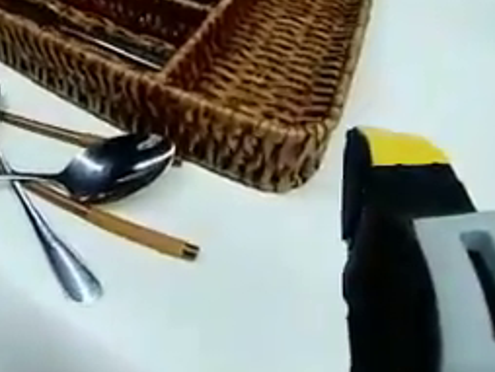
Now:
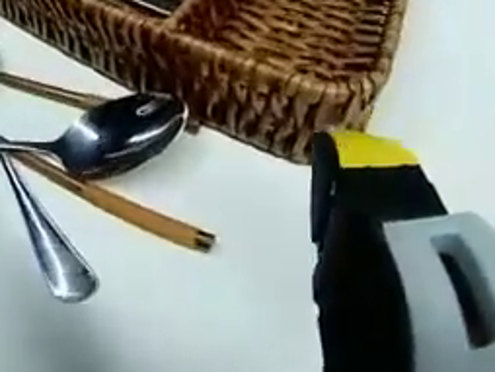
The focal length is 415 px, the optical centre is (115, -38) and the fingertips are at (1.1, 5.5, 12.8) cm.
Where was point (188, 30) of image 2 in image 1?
[174, 82]
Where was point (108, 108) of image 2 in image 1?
[106, 145]
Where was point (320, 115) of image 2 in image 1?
[282, 153]
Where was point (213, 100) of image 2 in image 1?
[195, 140]
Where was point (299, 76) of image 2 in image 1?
[266, 122]
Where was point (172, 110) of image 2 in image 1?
[164, 147]
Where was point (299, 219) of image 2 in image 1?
[267, 234]
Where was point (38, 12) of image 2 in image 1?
[40, 62]
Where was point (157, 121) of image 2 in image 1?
[151, 157]
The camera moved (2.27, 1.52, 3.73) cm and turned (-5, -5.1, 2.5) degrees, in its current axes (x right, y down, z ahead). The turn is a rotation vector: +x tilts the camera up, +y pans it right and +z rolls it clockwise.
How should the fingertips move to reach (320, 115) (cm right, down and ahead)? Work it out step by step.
In image 1: (282, 153)
Lens distortion: too large to triangulate
Depth ≈ 13.9 cm
Right of the camera ≈ 8.0 cm
Down from the camera ≈ 6.0 cm
From the fingertips = (right, down, depth) − fingertips = (8.0, 6.0, 13.9) − (1.1, 5.5, 12.8) = (6.9, 0.5, 1.1) cm
Between the fingers? no
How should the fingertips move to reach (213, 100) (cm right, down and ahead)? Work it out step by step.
In image 1: (195, 140)
Lens distortion: too large to triangulate
Depth ≈ 17.8 cm
Right of the camera ≈ 4.5 cm
Down from the camera ≈ 6.3 cm
From the fingertips = (right, down, depth) − fingertips = (4.5, 6.3, 17.8) − (1.1, 5.5, 12.8) = (3.4, 0.8, 5.0) cm
Between the fingers? no
